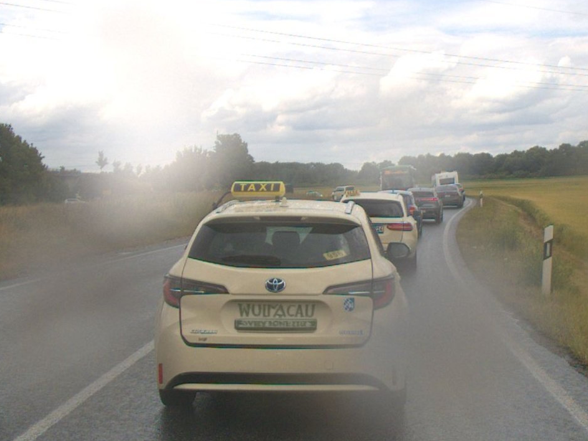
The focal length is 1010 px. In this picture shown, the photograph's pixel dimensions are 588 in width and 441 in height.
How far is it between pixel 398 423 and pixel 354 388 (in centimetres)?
38

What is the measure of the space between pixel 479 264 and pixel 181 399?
14386 mm

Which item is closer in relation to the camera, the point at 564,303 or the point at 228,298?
the point at 228,298

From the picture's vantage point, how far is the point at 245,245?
6841 mm

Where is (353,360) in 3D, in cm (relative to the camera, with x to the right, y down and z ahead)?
(36, 81, 612)

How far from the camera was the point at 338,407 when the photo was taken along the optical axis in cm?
619

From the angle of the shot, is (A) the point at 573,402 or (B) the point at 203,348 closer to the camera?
(B) the point at 203,348

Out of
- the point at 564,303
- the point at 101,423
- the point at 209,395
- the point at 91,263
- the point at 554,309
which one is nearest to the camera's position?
the point at 209,395

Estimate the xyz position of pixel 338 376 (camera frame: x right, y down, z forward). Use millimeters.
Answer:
(273, 902, 6129)

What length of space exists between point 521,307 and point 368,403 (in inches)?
281

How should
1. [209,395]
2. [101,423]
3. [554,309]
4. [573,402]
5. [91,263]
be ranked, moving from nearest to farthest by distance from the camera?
[209,395]
[101,423]
[573,402]
[554,309]
[91,263]

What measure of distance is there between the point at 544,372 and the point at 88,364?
403 centimetres

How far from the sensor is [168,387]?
21.5ft

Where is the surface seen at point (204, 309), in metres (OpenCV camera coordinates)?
(-0.55, 0.52, 6.24)

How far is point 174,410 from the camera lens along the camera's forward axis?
21.1ft

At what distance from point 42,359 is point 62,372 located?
2.23 feet

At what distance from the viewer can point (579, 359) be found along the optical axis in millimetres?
9242

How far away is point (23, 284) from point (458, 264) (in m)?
9.00

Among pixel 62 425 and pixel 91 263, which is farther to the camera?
pixel 91 263

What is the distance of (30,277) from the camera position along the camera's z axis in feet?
60.5

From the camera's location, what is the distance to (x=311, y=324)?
6251 mm

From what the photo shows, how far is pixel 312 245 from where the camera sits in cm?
825

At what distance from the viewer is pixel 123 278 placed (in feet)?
58.0
